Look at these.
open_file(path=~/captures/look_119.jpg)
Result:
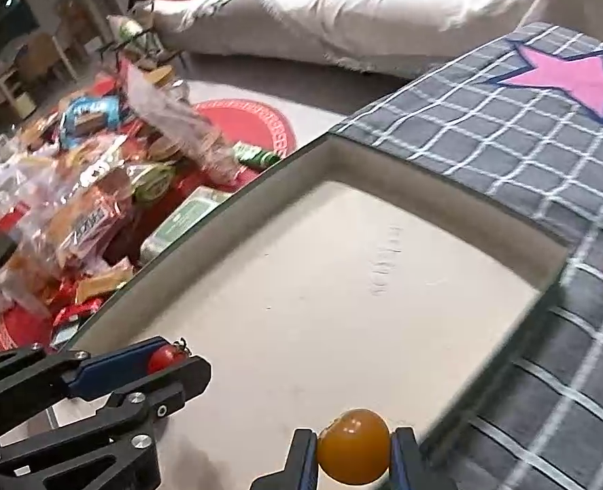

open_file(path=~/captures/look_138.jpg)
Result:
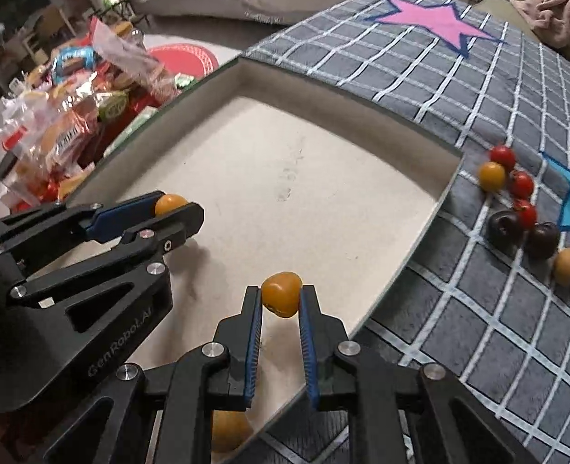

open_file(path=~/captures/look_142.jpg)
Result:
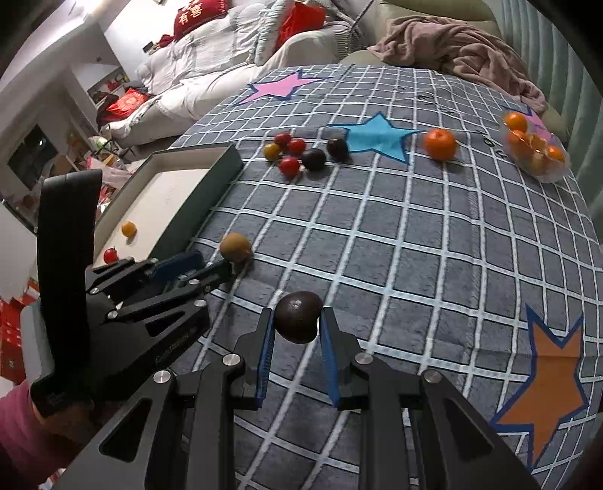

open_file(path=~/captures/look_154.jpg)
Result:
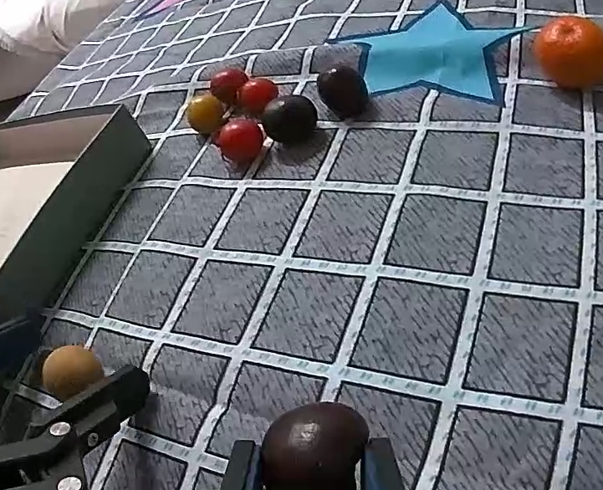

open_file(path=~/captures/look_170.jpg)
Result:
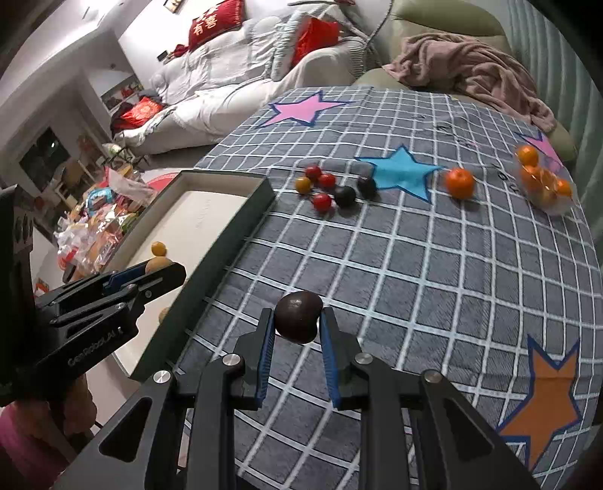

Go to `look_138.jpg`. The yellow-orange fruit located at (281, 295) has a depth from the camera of 116 mm.
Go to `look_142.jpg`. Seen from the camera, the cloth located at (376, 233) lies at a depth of 183 mm.
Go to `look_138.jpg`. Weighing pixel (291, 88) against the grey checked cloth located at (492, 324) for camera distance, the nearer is the grey checked cloth located at (492, 324).
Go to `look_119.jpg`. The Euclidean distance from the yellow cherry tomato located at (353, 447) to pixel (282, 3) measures 1701 mm.
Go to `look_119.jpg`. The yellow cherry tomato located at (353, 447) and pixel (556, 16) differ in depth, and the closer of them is the yellow cherry tomato located at (353, 447).
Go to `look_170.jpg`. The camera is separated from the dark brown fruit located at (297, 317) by 113 mm.
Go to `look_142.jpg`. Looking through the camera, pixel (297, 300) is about 117 mm away.
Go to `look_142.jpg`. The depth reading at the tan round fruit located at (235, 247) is 184 mm.
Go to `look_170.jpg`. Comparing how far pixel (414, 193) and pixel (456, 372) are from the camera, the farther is pixel (414, 193).
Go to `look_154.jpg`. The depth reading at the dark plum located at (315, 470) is 105 mm.
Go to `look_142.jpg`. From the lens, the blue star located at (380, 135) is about 238 mm away.
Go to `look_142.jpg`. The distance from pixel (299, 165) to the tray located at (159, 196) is 217 mm.
